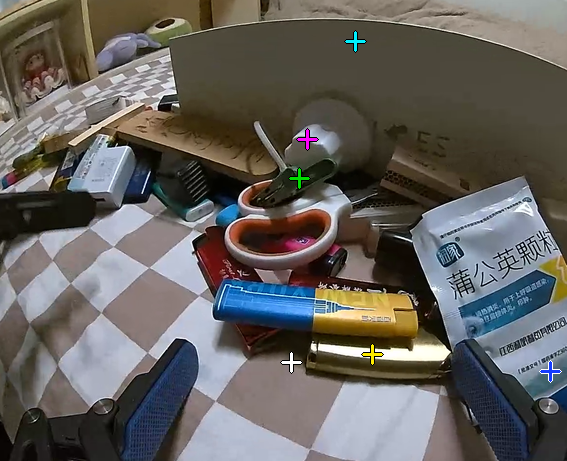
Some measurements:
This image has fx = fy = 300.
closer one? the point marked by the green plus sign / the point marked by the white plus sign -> The point marked by the white plus sign
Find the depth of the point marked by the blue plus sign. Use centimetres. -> 6.9 centimetres
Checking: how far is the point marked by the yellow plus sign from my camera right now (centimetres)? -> 10.2 centimetres
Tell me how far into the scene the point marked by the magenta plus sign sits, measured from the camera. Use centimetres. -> 15.1 centimetres
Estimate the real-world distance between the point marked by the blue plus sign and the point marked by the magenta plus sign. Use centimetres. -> 15.5 centimetres
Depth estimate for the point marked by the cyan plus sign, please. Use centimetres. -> 13.5 centimetres
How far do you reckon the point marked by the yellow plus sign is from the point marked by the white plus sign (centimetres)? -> 3.2 centimetres
